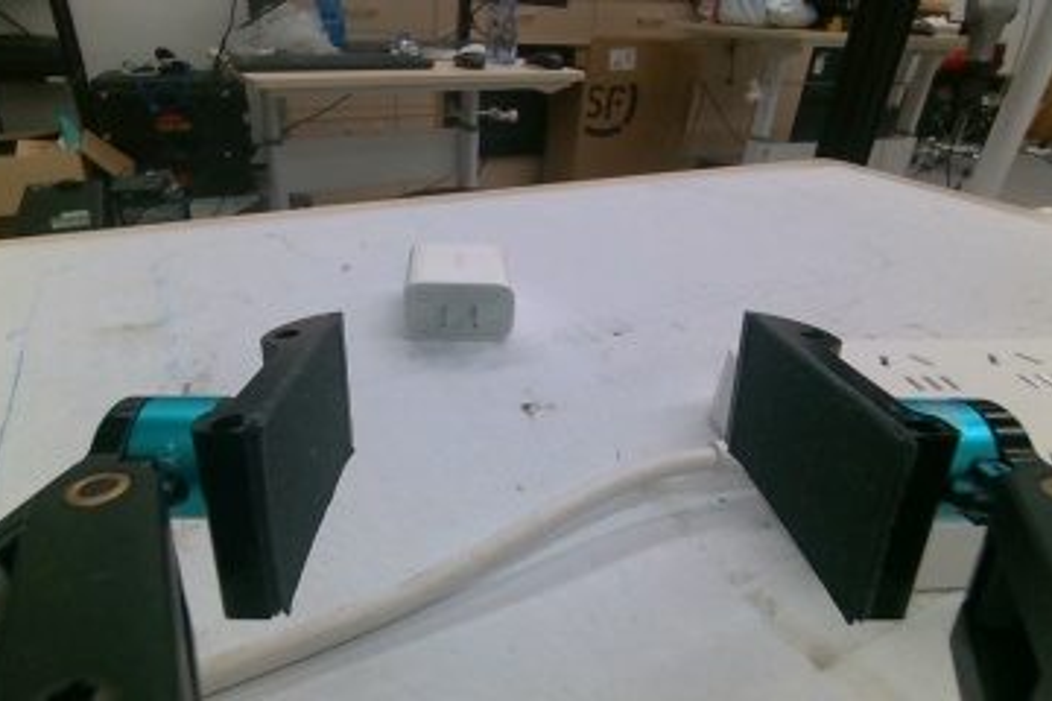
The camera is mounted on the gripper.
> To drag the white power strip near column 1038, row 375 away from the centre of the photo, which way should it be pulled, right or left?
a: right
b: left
a
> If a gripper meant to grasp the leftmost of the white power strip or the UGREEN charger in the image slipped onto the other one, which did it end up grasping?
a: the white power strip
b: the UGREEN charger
a
